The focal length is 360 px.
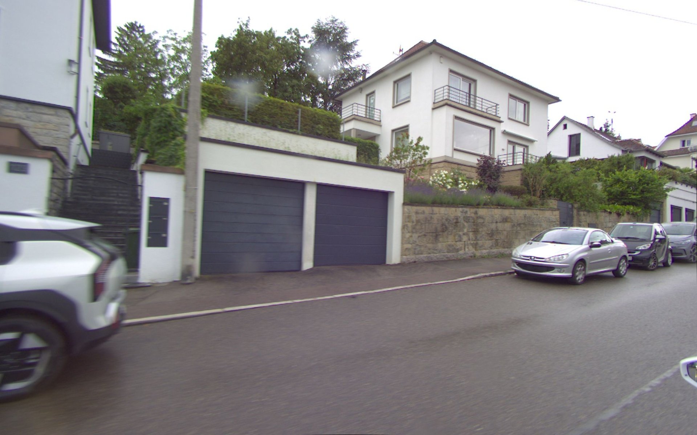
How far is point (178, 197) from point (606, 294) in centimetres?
934

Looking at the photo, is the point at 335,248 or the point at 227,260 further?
the point at 335,248

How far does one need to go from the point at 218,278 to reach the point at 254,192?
7.79 feet

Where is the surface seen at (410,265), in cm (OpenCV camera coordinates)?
(175, 128, 1055)

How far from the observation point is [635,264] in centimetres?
1201

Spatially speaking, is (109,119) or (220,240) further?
(109,119)

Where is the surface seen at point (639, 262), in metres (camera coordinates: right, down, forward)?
(9.54, 1.36, 11.83)

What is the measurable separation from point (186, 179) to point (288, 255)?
330 cm

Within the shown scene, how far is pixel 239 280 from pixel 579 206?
17517 mm

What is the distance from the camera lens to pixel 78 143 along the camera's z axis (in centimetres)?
1579

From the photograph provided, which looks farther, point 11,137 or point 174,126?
point 174,126

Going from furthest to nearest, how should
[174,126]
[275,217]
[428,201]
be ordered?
[428,201], [174,126], [275,217]

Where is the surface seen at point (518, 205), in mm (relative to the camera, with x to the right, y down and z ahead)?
(7111, -605, 15140)

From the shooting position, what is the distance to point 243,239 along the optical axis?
9.07 meters

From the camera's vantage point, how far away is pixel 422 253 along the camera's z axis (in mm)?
11895

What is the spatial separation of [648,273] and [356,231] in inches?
334

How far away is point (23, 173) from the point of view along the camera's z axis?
254 inches

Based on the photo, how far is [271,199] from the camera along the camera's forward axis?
9421 mm

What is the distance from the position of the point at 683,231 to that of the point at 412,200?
11542 mm

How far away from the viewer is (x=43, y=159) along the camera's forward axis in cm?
665

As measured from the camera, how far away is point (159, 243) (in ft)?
25.1

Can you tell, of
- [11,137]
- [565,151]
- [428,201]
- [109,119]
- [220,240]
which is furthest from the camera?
[565,151]

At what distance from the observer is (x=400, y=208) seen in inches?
454
